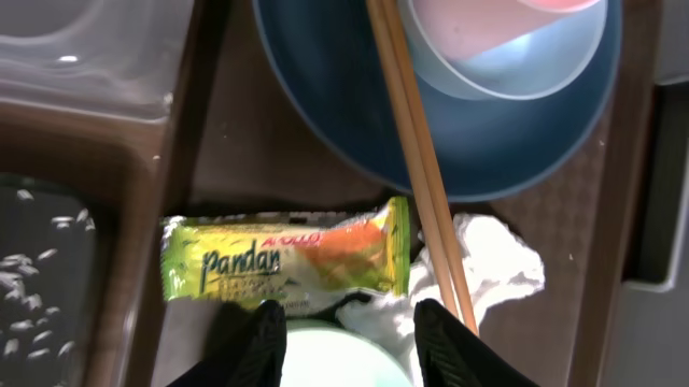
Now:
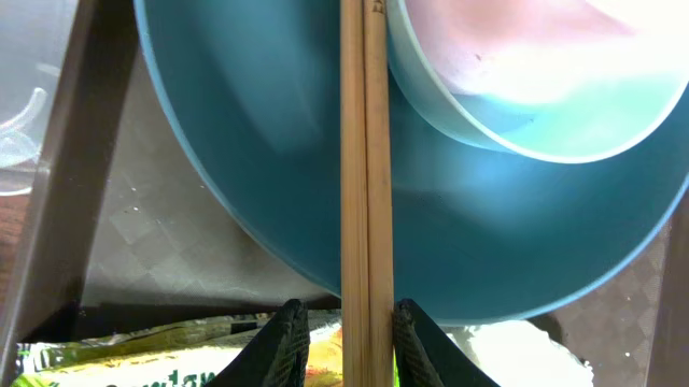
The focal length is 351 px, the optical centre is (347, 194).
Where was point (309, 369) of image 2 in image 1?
[344, 249]
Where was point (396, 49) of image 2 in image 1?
[404, 26]
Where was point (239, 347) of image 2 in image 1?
[299, 228]
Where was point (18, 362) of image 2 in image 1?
[163, 229]
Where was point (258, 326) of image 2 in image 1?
[308, 221]
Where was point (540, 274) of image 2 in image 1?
[500, 177]
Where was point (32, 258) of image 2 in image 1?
[168, 163]
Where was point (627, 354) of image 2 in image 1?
[570, 257]
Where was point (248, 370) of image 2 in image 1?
on the gripper
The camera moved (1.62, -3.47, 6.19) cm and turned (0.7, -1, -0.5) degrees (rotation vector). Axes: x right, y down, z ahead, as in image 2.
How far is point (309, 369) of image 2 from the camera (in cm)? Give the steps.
In image 1: (344, 249)
Lens distortion: small
Without the rotation = (344, 249) rotated by (-0.7, 1, 0.5) degrees = (350, 253)
Disparity in y = 253 - 369 = -116 px
Pixels from centre = 253 - 194 = 59 px
Depth = (focal length * move down - pixels from centre * move ahead) / disparity = (351 * (-3.47) - 59 * 6.19) / (-116) = (-1217.97 - 365.21) / (-116) = -1583.18 / (-116) = 13.6 cm
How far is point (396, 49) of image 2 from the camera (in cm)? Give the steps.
In image 1: (404, 26)
Lens distortion: small
Without the rotation = (404, 26) rotated by (-0.7, 1, 0.5) degrees = (411, 31)
Disparity in y = 31 - 49 = -18 px
Pixels from centre = 31 - 194 = -163 px
Depth = (focal length * move down - pixels from centre * move ahead) / disparity = (351 * (-3.47) - (-163) * 6.19) / (-18) = (-1217.97 - (-1008.97)) / (-18) = -209 / (-18) = 11.6 cm
